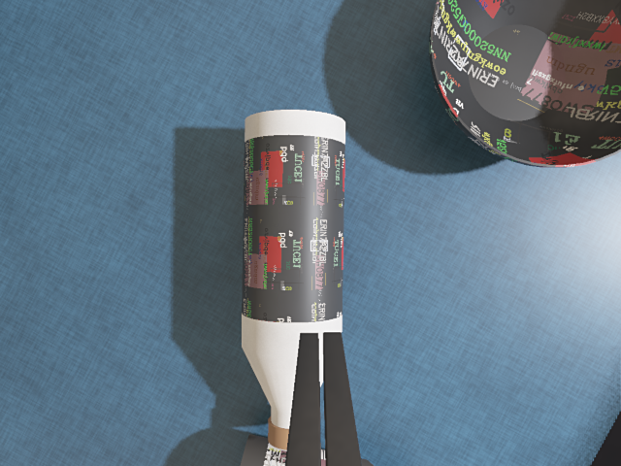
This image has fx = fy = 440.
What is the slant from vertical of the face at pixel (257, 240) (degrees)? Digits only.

52

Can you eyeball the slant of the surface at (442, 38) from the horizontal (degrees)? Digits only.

52

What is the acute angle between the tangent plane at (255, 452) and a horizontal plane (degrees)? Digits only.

64

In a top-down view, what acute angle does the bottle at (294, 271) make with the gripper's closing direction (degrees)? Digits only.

88

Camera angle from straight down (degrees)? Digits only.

1

